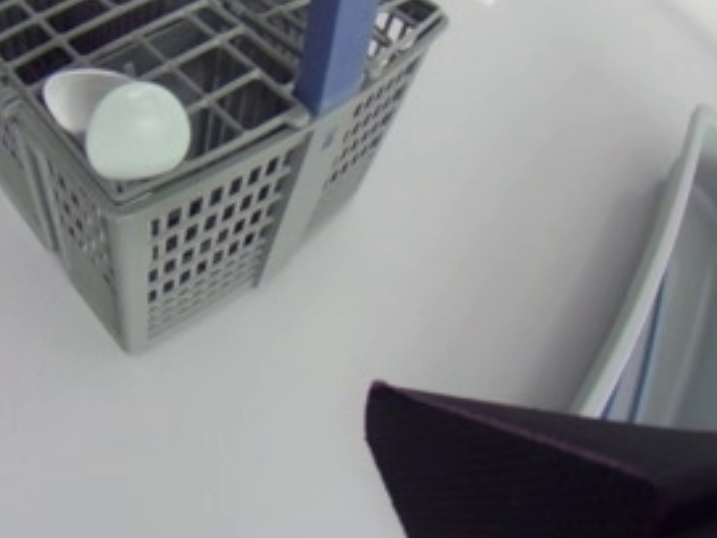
Prompt: At what distance from the camera does pixel (346, 270) appear? (in m) A rough figure will do. Number only.
Response: 0.29

Prompt: what depth is pixel (225, 494) at
(in m) A rough figure will do. Number only.
Response: 0.22

Prompt: Which of pixel (523, 439) and pixel (251, 170) is at the greater distance from the camera?
Response: pixel (251, 170)

Prompt: What's the range from the camera to pixel (11, 67)? (in m) A rough figure will do. Number only.
Response: 0.15

Prompt: What is the distance between pixel (523, 439) and pixel (454, 391), measured point to point? (in m) A rough figure will do. Number only.
Response: 0.21

Prompt: Not the pixel distance, the real one: how far is pixel (346, 270) from pixel (251, 170)? (in m) A rough figure will do. Number only.
Response: 0.13

